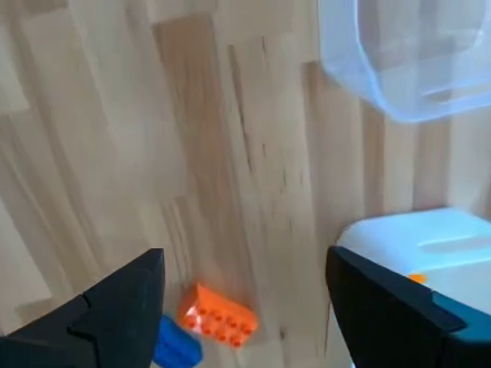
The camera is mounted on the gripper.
What would a ruler say the block at column 212, row 316 is, lengthwise? Tell me briefly. The real-world length of the block at column 212, row 316 comes to approximately 67 millimeters.
Before I pick it up, is the block at column 212, row 316 wider than 18 millimeters? Yep
